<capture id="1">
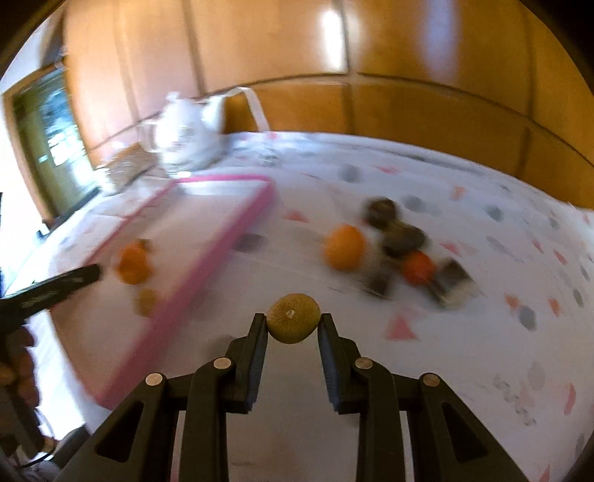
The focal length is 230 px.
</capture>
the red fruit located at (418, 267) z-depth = 169 mm
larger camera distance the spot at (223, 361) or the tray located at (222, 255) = The tray located at (222, 255)
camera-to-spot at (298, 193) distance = 295 mm
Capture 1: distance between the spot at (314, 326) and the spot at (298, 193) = 221 mm
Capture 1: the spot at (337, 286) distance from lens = 187 mm
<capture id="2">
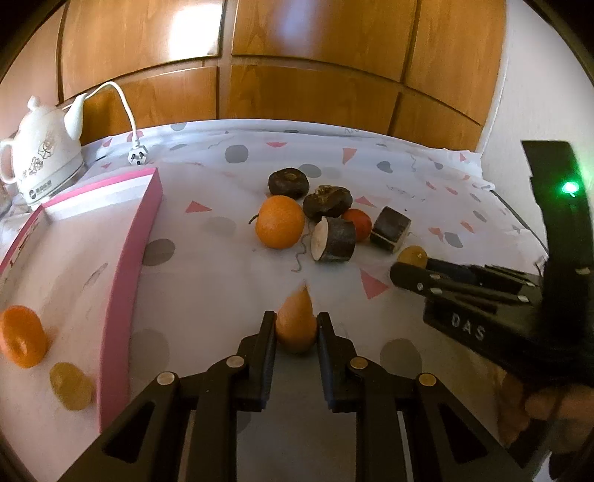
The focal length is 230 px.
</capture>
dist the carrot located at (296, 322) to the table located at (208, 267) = 80 mm
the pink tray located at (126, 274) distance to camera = 108 mm
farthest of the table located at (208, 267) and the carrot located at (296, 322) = The table
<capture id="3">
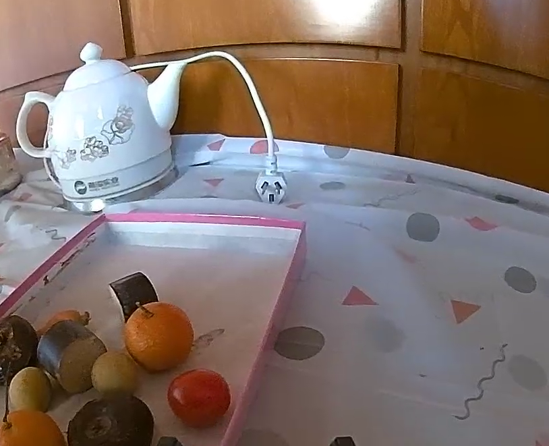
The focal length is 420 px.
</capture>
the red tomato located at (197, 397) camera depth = 175 mm
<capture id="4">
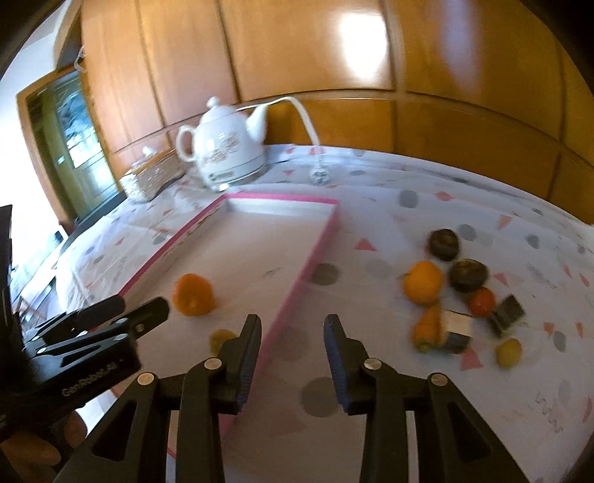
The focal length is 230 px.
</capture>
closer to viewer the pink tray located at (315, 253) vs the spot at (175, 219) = The pink tray located at (315, 253)
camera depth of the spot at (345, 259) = 238 mm
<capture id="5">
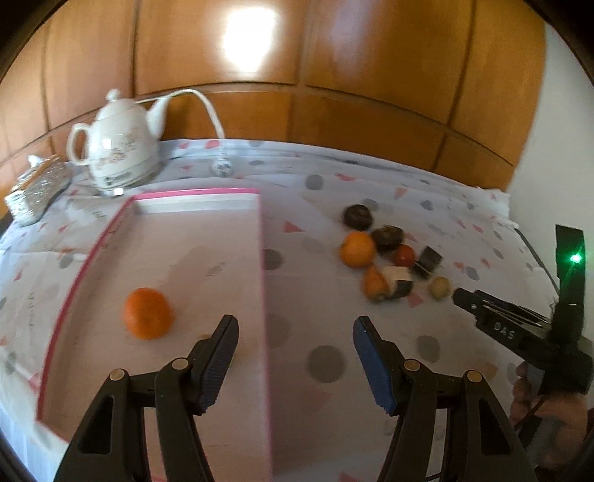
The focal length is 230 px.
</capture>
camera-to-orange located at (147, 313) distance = 135 mm
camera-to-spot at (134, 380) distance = 61 mm
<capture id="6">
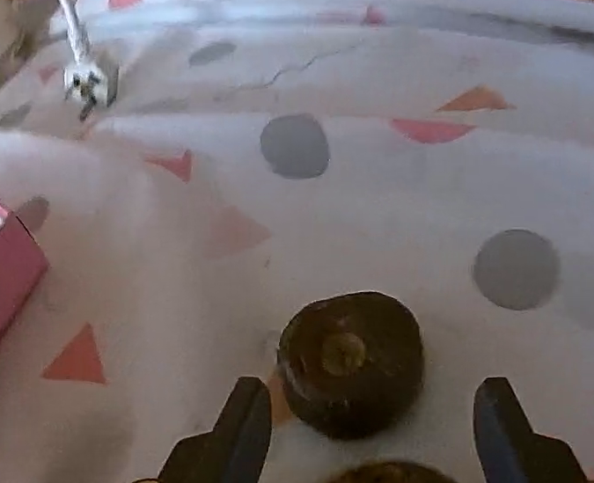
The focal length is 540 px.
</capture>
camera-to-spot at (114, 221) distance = 220 mm
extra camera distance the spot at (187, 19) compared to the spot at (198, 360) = 174 mm
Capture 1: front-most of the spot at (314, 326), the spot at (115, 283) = The spot at (314, 326)
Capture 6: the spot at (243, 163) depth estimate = 230 mm
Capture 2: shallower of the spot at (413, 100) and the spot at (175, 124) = The spot at (175, 124)
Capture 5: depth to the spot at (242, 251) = 234 mm
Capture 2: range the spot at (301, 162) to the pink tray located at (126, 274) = 258 mm
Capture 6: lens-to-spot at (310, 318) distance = 155 mm
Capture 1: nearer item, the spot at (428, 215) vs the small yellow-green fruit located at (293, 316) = The small yellow-green fruit located at (293, 316)
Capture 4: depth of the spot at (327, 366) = 158 mm
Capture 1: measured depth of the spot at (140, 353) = 125 mm
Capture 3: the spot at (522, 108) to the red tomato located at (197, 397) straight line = 477 mm
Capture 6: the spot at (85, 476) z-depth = 150 mm
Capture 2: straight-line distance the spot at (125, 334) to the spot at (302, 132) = 440 mm
